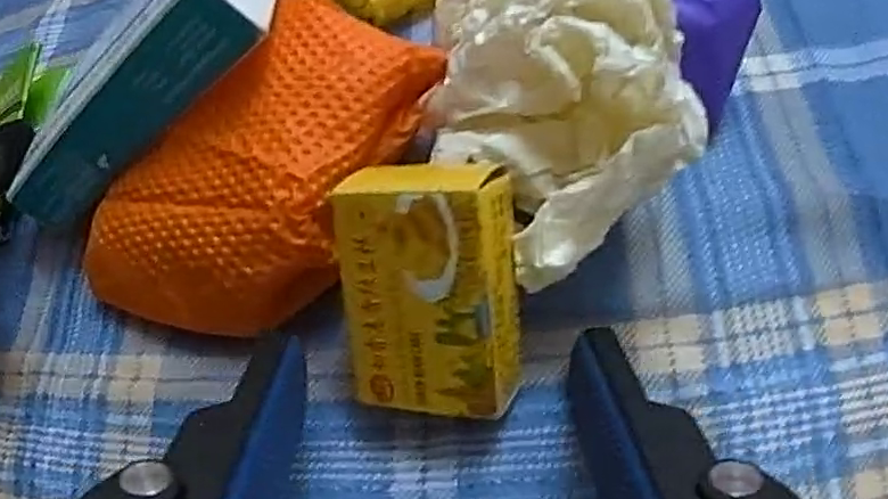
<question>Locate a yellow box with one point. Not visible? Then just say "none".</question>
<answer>column 429, row 292</answer>
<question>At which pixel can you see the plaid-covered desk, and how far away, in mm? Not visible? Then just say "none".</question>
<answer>column 885, row 176, 134 mm</answer>
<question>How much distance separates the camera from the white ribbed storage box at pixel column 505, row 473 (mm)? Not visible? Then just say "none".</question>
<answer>none</answer>
